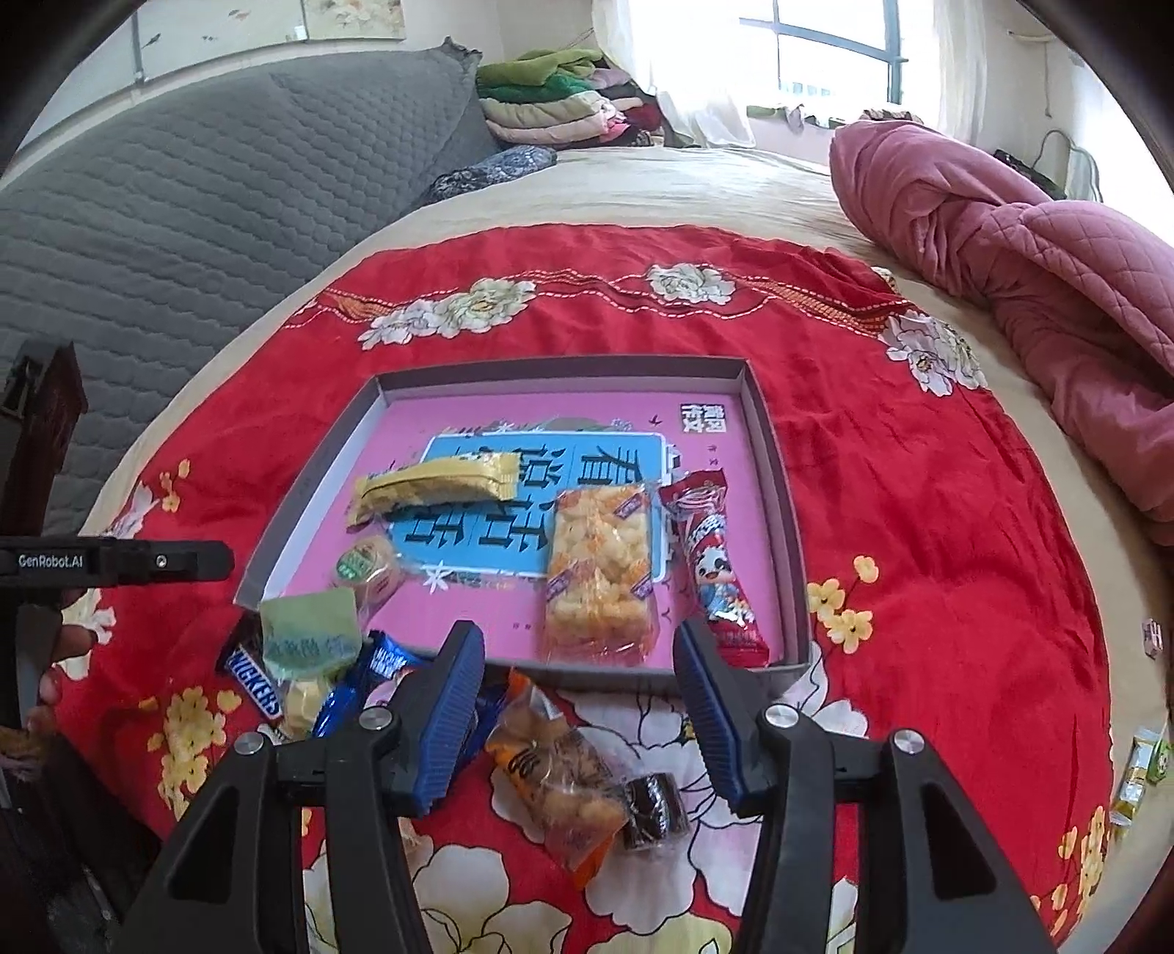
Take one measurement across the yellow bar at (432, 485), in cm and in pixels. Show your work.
Real size: about 2.6 cm
Edges: (429, 461), (436, 504)
Size in pixels = sqrt((436 - 429)^2 + (504 - 461)^2) = 44 px
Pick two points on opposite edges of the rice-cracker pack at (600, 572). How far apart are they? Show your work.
Real size: about 4.6 cm
Edges: (547, 570), (651, 574)
Size in pixels = sqrt((651 - 547)^2 + (574 - 570)^2) = 104 px
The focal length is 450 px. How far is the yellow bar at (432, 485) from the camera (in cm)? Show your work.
Depth = focal length * real size / size in pixels = 450 * 2.6 / 44 = 26.6 cm
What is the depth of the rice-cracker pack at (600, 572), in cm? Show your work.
Depth = focal length * real size / size in pixels = 450 * 4.6 / 104 = 19.9 cm
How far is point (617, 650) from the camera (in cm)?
18.6
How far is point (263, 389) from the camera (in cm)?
40.8
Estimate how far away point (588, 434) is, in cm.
30.2
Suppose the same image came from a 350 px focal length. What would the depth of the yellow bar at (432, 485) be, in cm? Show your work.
Depth = focal length * real size / size in pixels = 350 * 2.6 / 44 = 20.7 cm
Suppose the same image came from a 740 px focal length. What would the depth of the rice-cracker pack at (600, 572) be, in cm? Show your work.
Depth = focal length * real size / size in pixels = 740 * 4.6 / 104 = 32.7 cm
